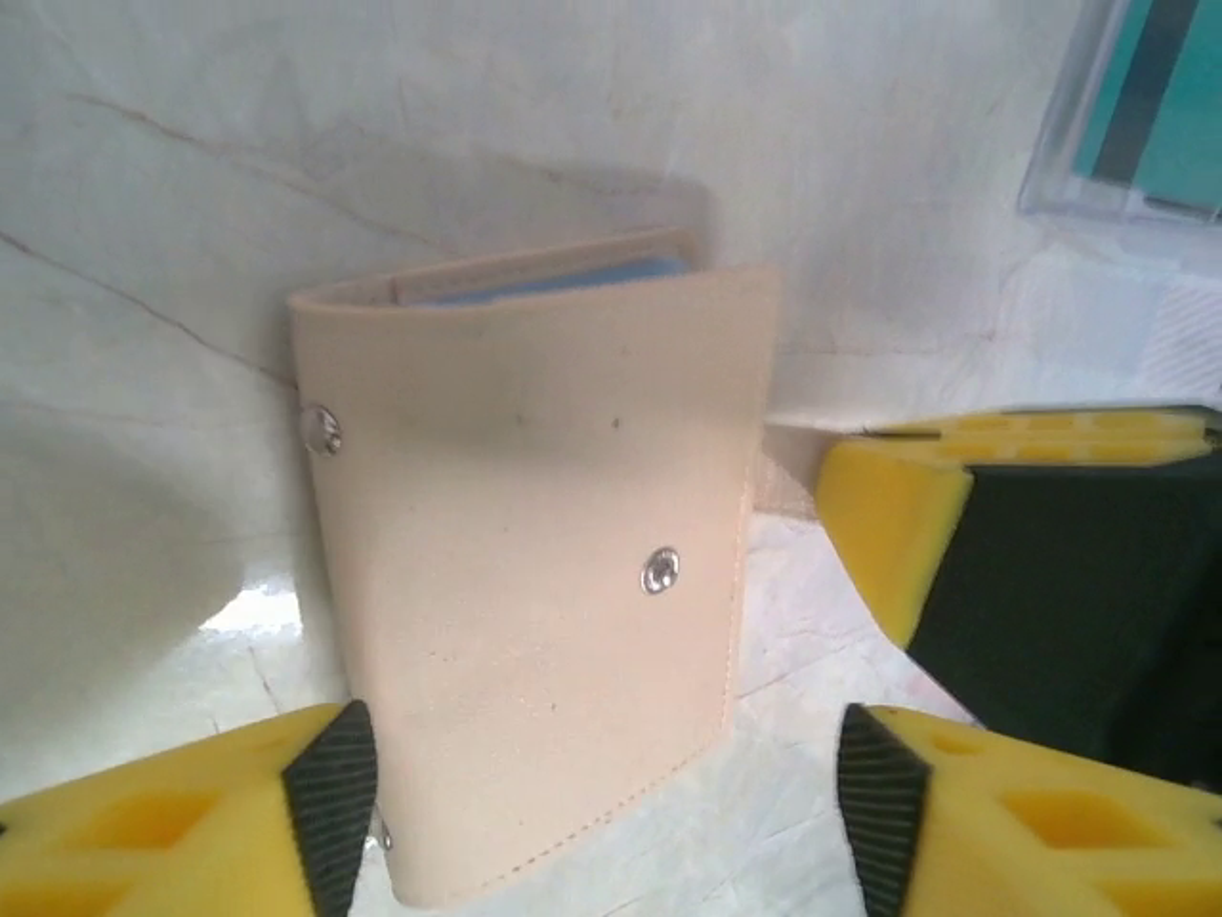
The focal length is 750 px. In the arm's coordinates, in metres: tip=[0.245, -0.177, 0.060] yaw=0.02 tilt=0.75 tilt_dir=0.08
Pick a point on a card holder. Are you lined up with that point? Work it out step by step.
Card holder: at (535, 631)
Going straight down, the gripper lands at: (477, 644)
Error right in the image ≈ 0.011 m
Error up in the image ≈ -0.002 m
Image right, in the arm's axes = (cos(yaw), sin(yaw)) = (cos(0.02), sin(0.02)) = (1.000, 0.020)
Image up, in the arm's axes = (-sin(yaw), cos(yaw)) = (-0.020, 1.000)
Move = error right * image right + error up * image up = 0.011 * (1.000, 0.020) + (-0.002) * (-0.020, 1.000) = (0.011, -0.002) m
Goal = tip + move = (0.245, -0.177) + (0.011, -0.002) = (0.256, -0.179) m
Distance to move = sqrt(0.011^2 + (-0.002)^2) = 0.011 m
Lined up (within 0.02 m)? 0.011 < 0.02, so yes
